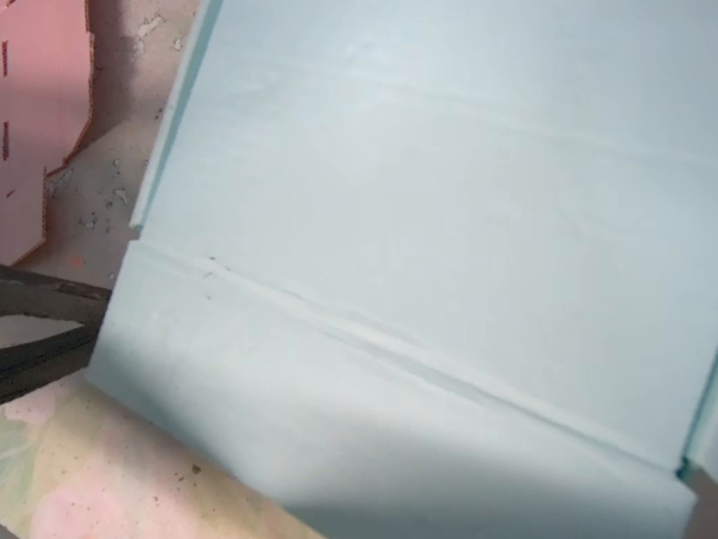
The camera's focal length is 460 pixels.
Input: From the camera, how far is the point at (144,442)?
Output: 7.4 in.
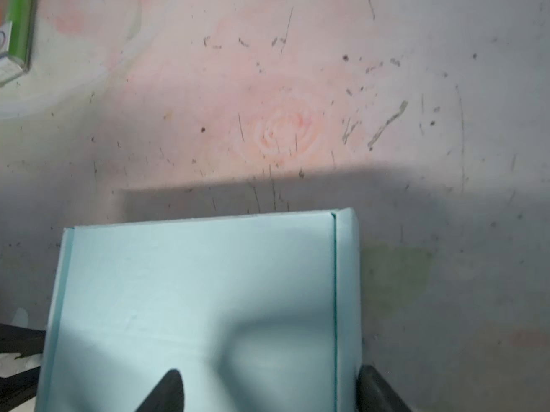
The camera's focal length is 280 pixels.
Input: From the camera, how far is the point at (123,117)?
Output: 8.5 in.
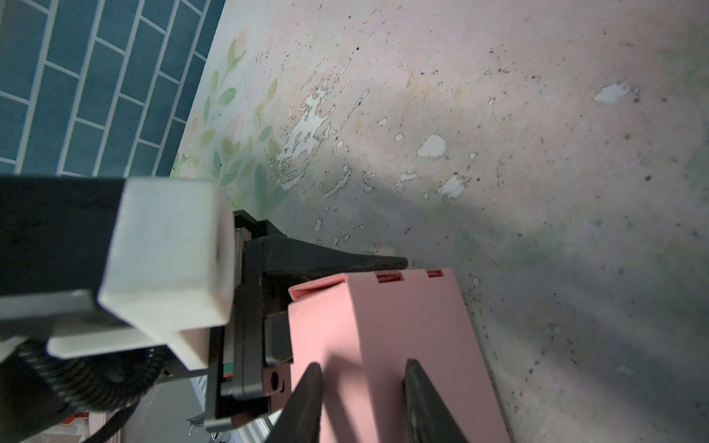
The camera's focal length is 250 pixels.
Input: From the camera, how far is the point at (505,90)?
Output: 6.7 in.
